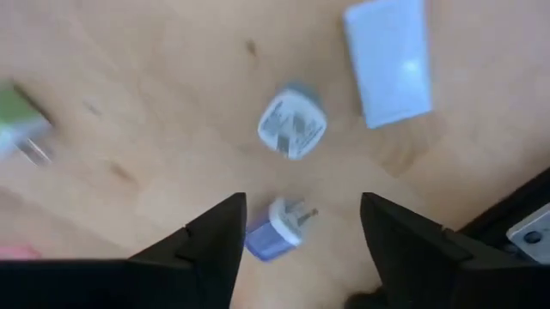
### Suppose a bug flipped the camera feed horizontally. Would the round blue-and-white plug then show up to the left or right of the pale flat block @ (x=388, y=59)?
Right.

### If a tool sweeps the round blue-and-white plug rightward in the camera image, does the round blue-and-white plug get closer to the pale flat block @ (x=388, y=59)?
Yes.

